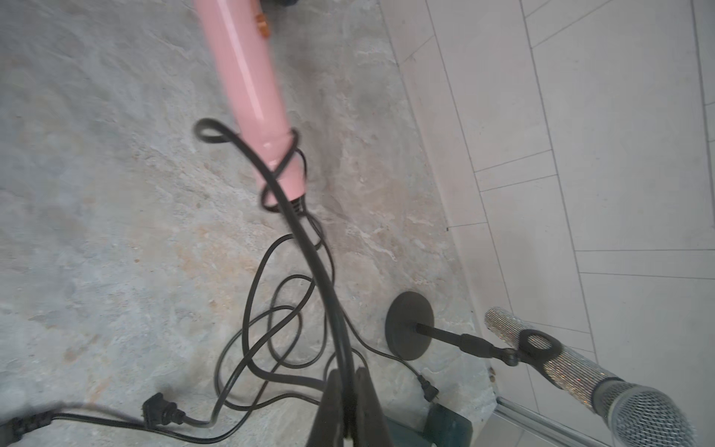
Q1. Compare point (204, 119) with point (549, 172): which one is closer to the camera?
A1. point (204, 119)

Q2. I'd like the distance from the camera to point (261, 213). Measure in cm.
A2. ~33.9 cm

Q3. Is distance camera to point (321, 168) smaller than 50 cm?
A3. yep

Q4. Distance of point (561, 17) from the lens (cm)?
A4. ~32.4 cm

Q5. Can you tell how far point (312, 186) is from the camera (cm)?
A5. ~38.1 cm

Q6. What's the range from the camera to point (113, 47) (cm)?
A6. ~26.8 cm

